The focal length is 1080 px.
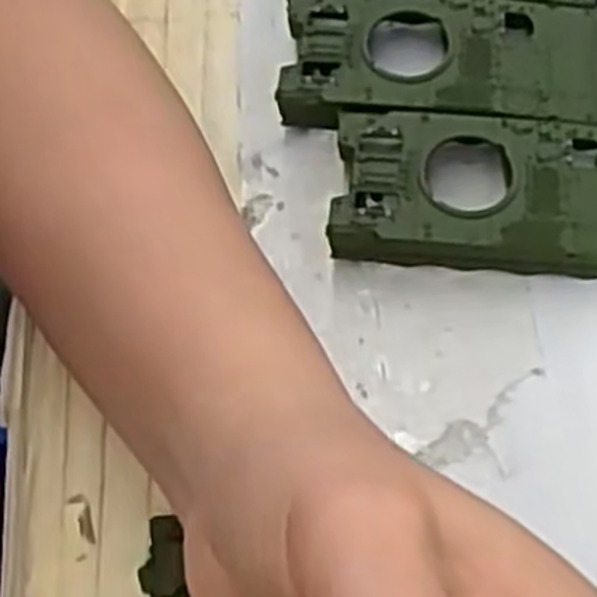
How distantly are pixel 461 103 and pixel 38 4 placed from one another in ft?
0.436

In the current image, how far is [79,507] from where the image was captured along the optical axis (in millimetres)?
313

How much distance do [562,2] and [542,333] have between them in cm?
11.5

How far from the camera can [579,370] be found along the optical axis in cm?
31.8

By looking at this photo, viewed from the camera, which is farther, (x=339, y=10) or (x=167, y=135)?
(x=339, y=10)

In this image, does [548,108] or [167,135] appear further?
[548,108]

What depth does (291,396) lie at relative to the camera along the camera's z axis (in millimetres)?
233

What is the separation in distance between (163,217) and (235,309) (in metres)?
0.033

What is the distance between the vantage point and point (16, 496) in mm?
319

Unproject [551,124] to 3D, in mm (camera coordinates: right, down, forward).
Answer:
(78, -54, 331)

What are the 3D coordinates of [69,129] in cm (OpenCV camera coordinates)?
(-5.9, -4.4, 27.5)

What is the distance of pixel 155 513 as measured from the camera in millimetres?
310

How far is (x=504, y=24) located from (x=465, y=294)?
93mm

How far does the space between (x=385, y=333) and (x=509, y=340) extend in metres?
0.037

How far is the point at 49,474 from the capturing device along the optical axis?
318mm

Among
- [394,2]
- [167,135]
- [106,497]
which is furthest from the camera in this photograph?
[394,2]

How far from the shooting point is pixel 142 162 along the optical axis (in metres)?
0.271

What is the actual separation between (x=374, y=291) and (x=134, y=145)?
9.6cm

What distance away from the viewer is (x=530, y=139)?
330mm

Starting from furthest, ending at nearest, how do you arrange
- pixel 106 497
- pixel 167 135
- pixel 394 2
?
pixel 394 2
pixel 106 497
pixel 167 135

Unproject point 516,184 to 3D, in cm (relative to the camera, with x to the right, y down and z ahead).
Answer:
(6.5, -3.4, 32.3)

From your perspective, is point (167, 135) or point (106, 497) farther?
point (106, 497)

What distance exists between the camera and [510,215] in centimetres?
31.8
